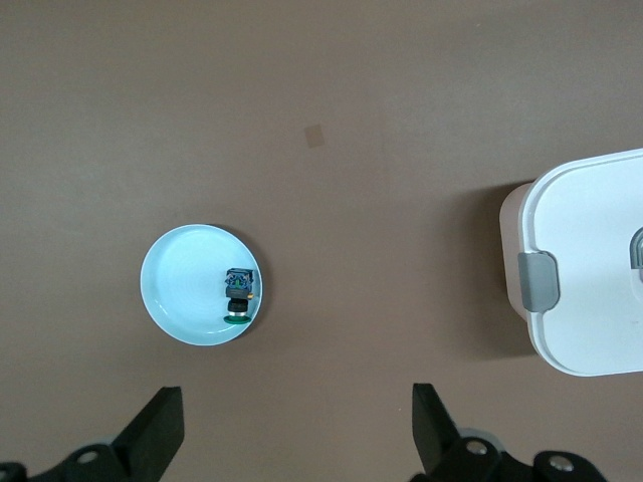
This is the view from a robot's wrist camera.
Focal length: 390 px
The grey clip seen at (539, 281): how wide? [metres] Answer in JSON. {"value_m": 0.037}
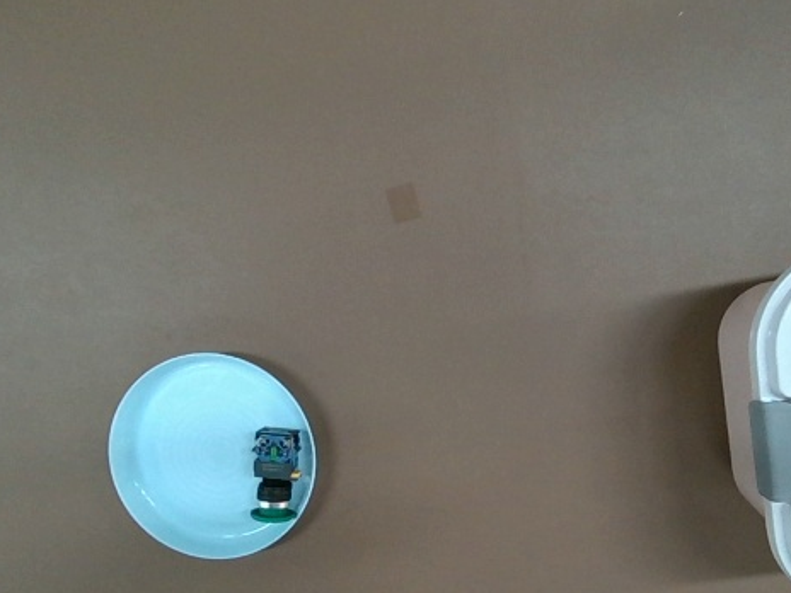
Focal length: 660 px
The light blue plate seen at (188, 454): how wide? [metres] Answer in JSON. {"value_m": 0.186}
